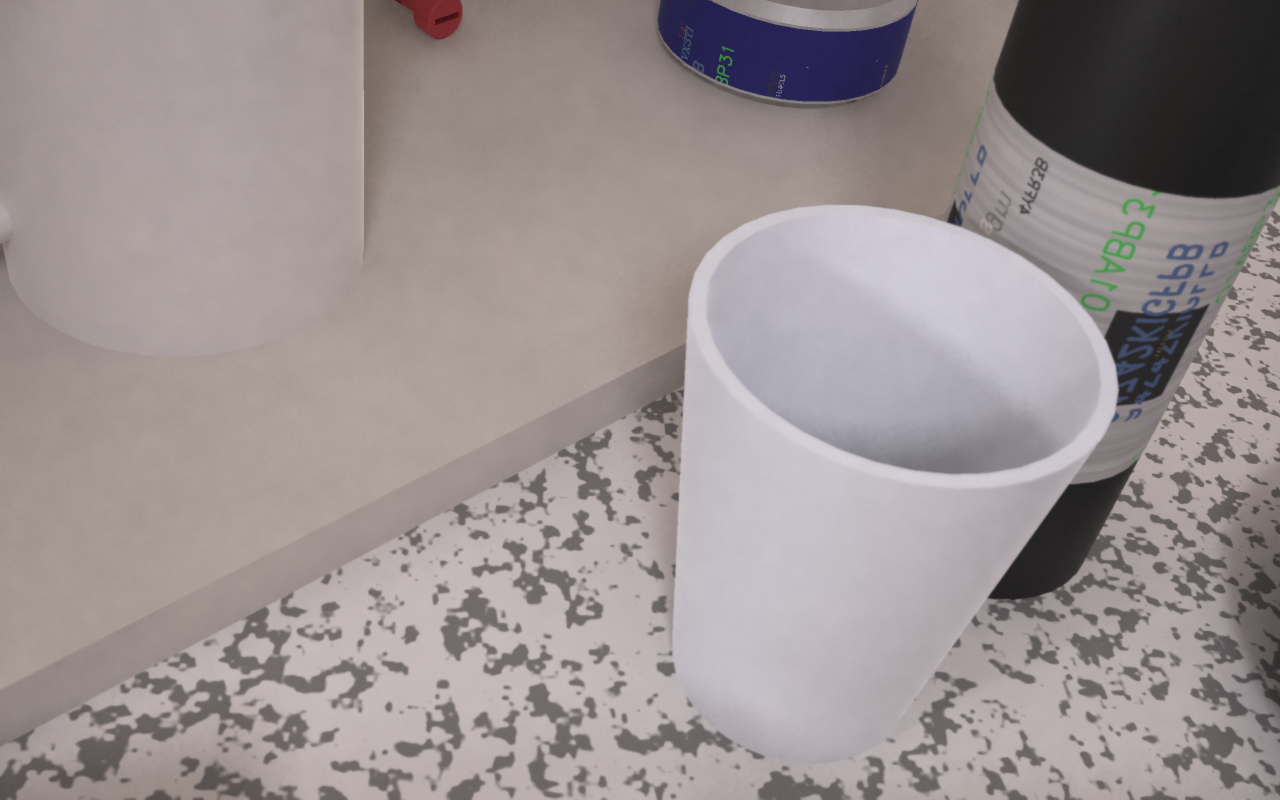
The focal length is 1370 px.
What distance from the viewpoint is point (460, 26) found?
462mm

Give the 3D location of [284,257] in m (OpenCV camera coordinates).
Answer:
(-0.083, -0.033, 0.321)

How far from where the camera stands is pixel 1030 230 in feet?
0.87

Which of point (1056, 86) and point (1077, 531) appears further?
point (1077, 531)

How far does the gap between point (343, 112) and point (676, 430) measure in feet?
0.37

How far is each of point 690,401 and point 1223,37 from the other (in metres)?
0.11

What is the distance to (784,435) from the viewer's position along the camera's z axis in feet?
0.71

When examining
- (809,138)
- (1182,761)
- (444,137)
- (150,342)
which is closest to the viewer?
(1182,761)

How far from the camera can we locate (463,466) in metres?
0.32

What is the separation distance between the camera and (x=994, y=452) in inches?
10.75

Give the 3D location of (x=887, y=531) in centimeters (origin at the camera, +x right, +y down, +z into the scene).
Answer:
(4.0, 2.1, 22.2)

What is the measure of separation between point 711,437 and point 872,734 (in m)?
0.09

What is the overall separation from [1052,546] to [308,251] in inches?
7.36

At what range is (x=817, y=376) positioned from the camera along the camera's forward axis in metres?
0.29

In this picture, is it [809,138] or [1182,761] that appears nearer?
[1182,761]

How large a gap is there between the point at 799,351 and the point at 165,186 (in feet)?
0.46

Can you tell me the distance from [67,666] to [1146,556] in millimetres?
250

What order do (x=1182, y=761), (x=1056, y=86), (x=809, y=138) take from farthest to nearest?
(x=809, y=138), (x=1182, y=761), (x=1056, y=86)

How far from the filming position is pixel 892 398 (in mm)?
289

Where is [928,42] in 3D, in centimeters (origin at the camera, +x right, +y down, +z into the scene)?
(10.5, -13.0, 49.9)

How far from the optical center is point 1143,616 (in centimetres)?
32.8

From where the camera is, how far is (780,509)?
0.23m

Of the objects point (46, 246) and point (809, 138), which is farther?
point (809, 138)
